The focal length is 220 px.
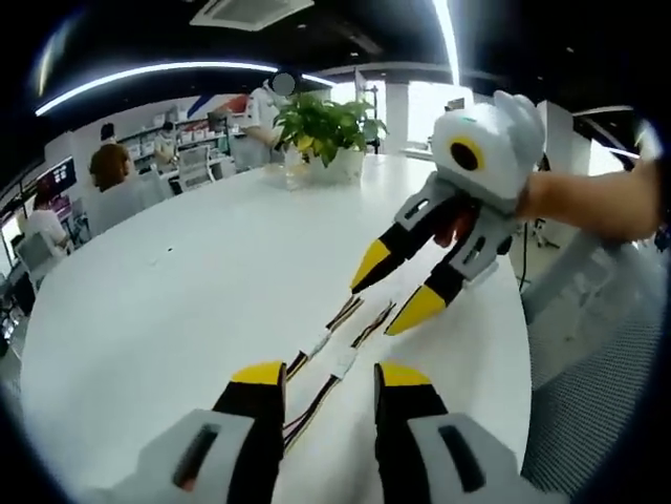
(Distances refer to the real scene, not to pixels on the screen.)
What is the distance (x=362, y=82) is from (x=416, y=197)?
2.271m

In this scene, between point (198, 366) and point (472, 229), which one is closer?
point (472, 229)

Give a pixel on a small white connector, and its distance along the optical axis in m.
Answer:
(318, 345), 0.195 m

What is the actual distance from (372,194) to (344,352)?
51.8 cm

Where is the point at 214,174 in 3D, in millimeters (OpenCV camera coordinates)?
(-1715, -1249, 2699)

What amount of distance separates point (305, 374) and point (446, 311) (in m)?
0.170

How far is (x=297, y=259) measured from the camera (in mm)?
325

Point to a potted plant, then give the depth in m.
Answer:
(326, 135), 0.609 m

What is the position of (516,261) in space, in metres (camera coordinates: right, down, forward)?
(1.745, 0.005, 1.574)

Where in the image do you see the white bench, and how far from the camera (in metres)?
[189, 303], 0.239 metres

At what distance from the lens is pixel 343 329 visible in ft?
0.706

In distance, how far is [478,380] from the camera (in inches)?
5.87

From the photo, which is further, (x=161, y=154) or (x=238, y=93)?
(x=238, y=93)

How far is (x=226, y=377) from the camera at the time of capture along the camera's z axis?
0.531 feet

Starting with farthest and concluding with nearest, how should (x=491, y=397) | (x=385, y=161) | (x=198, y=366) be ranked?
(x=385, y=161) → (x=198, y=366) → (x=491, y=397)

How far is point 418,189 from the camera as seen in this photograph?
0.700 meters

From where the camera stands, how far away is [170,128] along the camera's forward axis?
9.697 feet

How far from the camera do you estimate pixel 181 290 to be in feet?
0.853

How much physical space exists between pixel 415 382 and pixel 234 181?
1.063 m

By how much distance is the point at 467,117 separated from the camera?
102 millimetres
